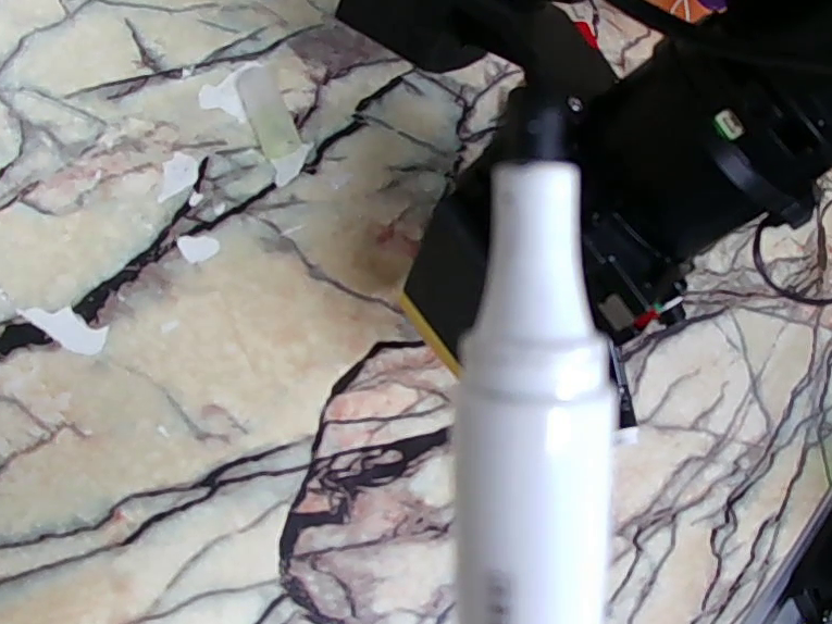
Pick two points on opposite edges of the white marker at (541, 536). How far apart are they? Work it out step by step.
Actual span ≈ 1.3 cm
Edge pixels: (457, 536), (609, 536)
Span in the image = 609 − 457 = 152 px
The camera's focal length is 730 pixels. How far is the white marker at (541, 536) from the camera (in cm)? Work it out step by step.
Distance from the camera = focal length × actual span ÷ span in the image = 730 × 1.3 ÷ 152 = 6.2 cm
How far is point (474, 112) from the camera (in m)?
0.346
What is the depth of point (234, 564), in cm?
21.0
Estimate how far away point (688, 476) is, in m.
0.354
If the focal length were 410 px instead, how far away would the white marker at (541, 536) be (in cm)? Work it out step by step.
Distance from the camera = focal length × actual span ÷ span in the image = 410 × 1.3 ÷ 152 = 3.5 cm
